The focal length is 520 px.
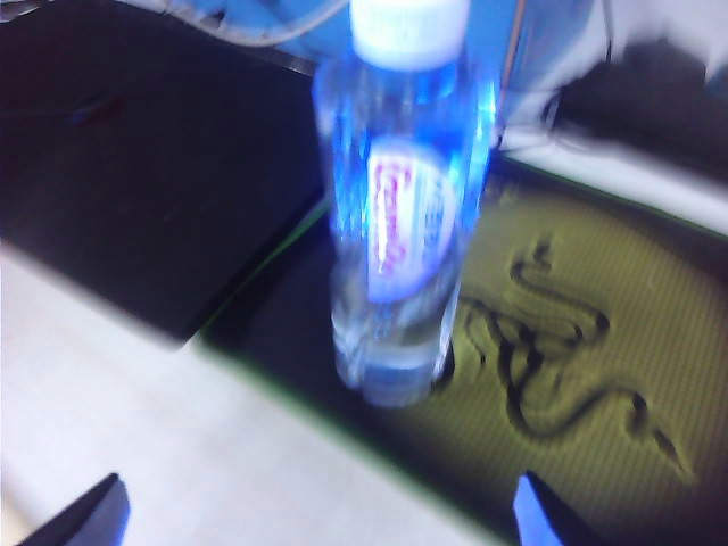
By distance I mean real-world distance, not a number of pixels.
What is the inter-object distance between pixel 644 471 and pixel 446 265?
13.6 centimetres

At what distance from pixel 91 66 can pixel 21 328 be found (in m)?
0.227

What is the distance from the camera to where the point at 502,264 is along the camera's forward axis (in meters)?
0.313

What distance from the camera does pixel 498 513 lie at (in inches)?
8.60

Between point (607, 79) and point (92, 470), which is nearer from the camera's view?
point (92, 470)

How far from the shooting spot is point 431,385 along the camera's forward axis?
0.842 feet

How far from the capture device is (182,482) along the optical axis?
9.17 inches

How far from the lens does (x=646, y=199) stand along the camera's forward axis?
1.150 feet

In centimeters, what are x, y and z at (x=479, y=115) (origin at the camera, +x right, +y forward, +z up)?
(3.3, 15.8, 4.7)

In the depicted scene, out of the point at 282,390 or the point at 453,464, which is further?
the point at 282,390

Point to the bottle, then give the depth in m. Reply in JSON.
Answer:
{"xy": [398, 228], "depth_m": 0.167}

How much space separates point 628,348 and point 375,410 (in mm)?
137

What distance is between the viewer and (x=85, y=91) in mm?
382

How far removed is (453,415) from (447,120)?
0.490 ft

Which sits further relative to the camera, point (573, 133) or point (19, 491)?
point (573, 133)

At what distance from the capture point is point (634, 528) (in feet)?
0.702

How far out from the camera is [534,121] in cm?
40.8

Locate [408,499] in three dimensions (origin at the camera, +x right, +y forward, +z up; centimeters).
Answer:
(1.7, 22.3, -9.8)
